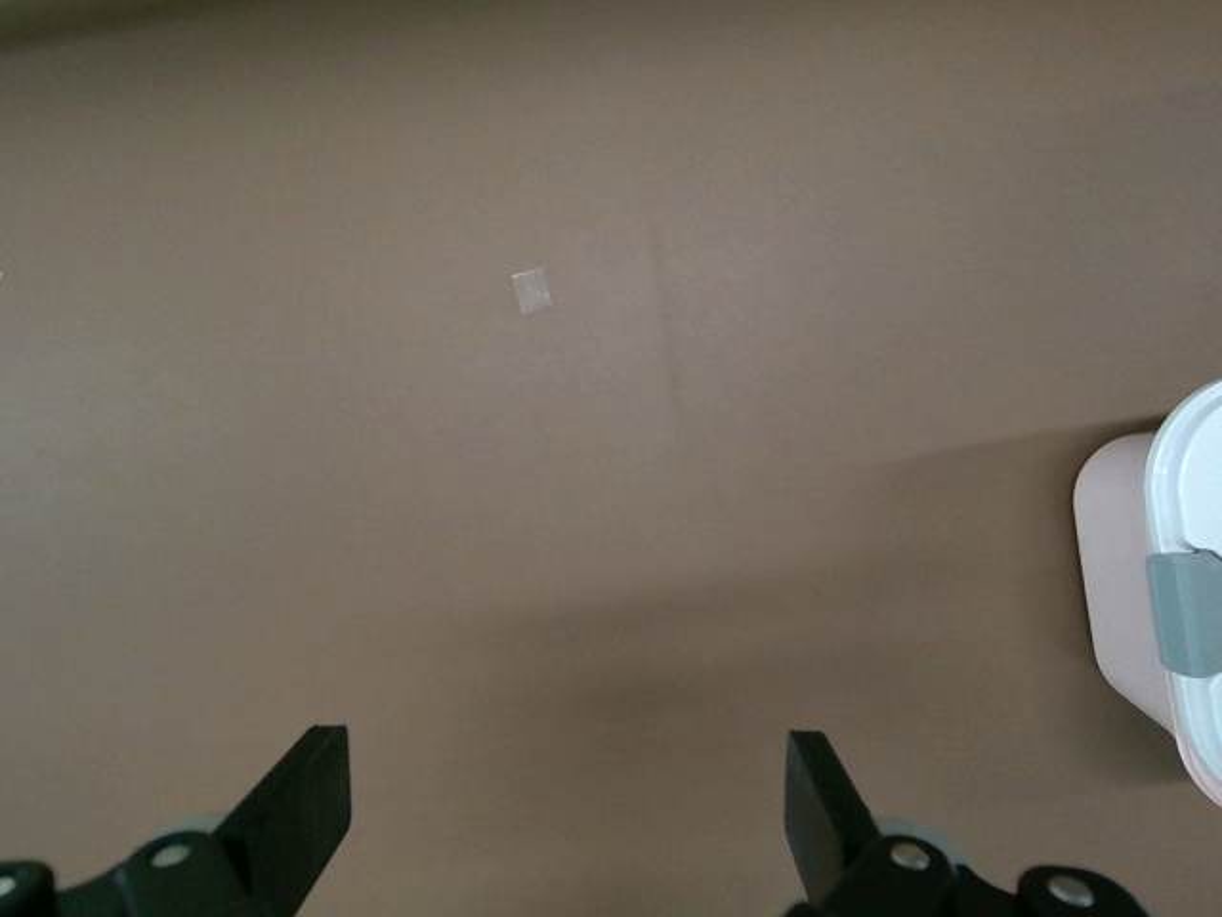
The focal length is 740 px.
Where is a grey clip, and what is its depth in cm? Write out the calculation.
Location: (1186, 581)
Edge pixels: (1183, 554), (1183, 675)
Apparent size = 675 - 554 = 121 px
True size ≈ 6.8 cm
Distance = focal length * true size / apparent size = 740 * 6.8 / 121 = 41.6 cm
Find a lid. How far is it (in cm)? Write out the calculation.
Location: (1186, 453)
Edge pixels: (1183, 404), (1183, 757)
Apparent size = 757 - 404 = 353 px
True size ≈ 20.5 cm
Distance = focal length * true size / apparent size = 740 * 20.5 / 353 = 43.0 cm
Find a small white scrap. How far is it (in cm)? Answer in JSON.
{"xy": [531, 281], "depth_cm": 55.8}
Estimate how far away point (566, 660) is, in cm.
58.3
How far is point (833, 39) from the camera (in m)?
0.530
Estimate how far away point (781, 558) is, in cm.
56.5
